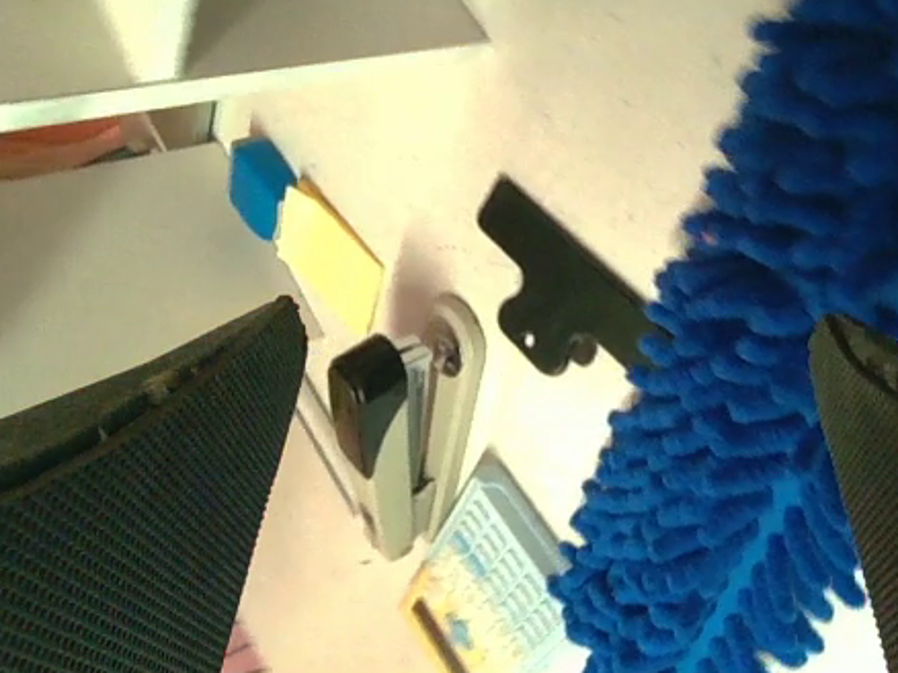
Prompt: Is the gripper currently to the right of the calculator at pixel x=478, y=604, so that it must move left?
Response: yep

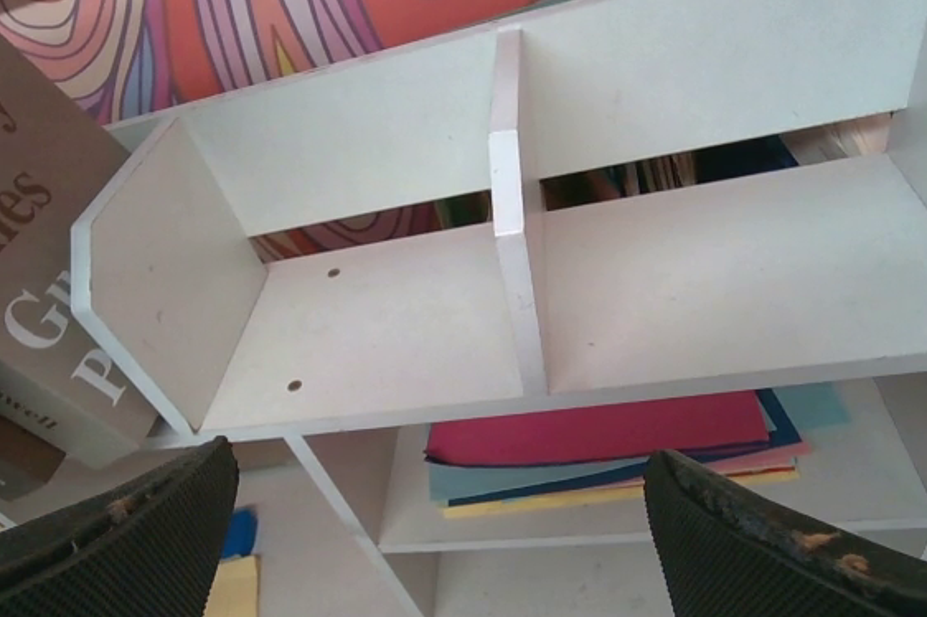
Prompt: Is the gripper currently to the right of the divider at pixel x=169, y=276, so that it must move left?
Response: yep

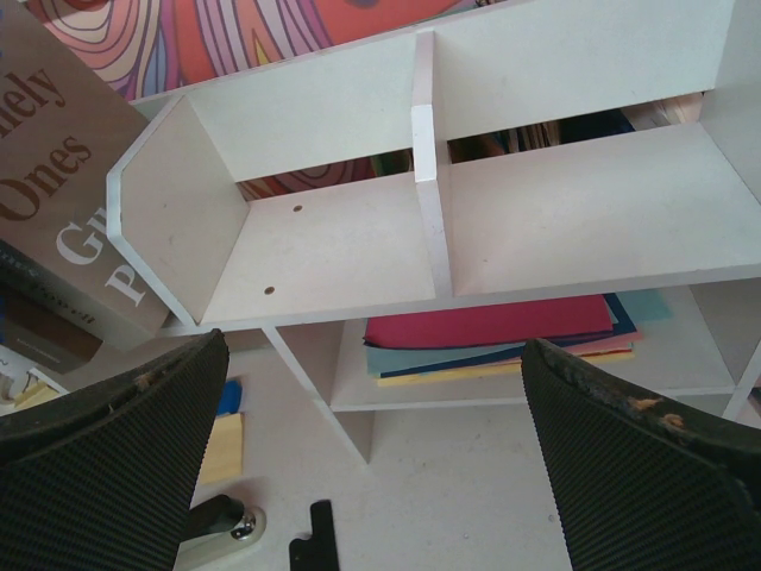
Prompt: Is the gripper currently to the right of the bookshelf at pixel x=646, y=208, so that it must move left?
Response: nope

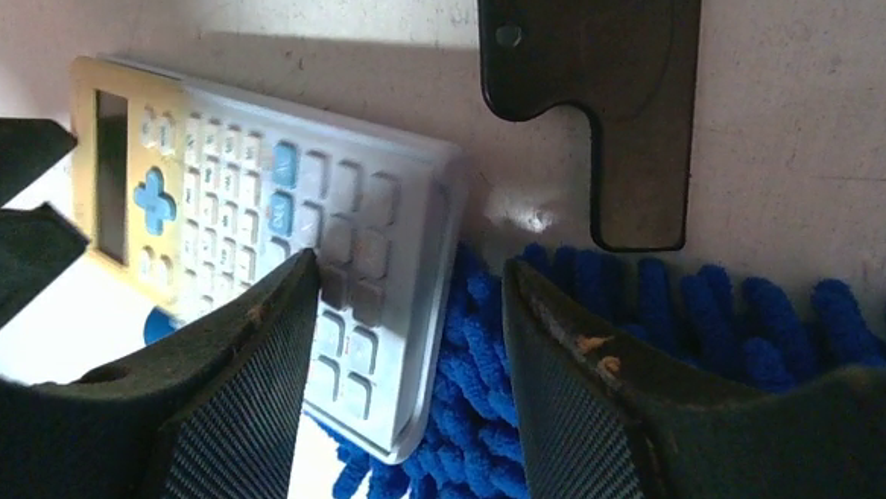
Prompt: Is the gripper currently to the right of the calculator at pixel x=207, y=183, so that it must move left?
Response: yep

